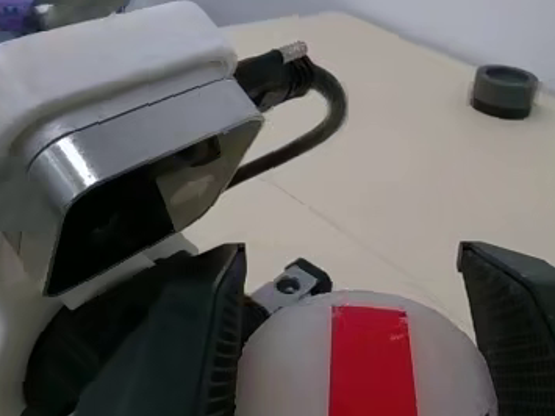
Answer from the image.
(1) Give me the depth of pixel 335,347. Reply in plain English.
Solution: Looks like 87 mm.
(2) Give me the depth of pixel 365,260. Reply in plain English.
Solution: Looks like 398 mm.
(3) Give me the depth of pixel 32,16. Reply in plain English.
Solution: Looks like 1034 mm.
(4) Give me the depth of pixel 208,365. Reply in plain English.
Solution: Looks like 69 mm.
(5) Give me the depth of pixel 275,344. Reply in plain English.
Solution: Looks like 89 mm.
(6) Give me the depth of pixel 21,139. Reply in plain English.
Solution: Looks like 97 mm.
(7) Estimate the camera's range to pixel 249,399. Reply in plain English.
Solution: About 83 mm from the camera.
